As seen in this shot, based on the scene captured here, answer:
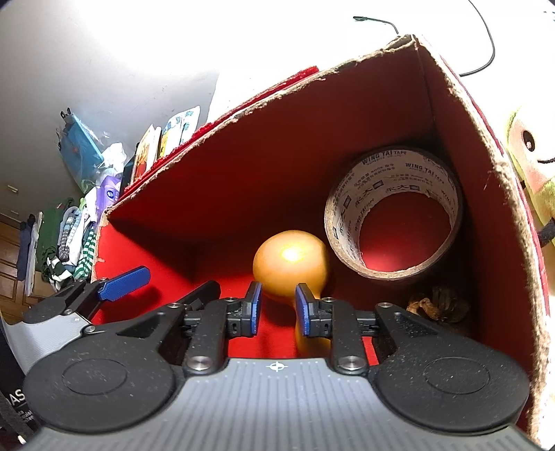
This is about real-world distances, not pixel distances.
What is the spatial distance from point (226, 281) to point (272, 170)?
0.490 ft

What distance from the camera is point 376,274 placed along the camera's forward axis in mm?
129

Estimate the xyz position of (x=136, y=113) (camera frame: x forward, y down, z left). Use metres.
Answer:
(0.612, -0.315, 0.406)

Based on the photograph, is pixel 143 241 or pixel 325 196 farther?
pixel 143 241

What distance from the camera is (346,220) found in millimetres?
175

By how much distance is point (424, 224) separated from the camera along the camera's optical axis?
0.571ft

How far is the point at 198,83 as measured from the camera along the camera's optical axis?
1.804 feet

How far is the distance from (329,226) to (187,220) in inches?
5.87

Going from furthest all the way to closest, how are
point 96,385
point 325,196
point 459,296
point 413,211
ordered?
point 325,196 > point 413,211 > point 459,296 > point 96,385

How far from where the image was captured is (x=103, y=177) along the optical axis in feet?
2.182

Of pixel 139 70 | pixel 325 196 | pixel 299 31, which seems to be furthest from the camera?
pixel 139 70

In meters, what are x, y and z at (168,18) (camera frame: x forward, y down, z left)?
(0.371, -0.425, 0.228)

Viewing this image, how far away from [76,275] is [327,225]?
2.436ft

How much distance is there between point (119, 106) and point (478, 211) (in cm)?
79.4

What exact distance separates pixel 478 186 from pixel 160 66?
0.655m

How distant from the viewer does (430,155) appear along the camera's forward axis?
129 millimetres

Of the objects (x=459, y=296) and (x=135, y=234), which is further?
(x=135, y=234)

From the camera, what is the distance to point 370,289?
0.184 m

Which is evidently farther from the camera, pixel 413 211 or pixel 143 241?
pixel 143 241

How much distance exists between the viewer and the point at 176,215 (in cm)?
23.0

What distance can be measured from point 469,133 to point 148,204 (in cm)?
23.1

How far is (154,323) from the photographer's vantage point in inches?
2.94

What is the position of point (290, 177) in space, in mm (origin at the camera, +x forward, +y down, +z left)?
(181, -33, -8)
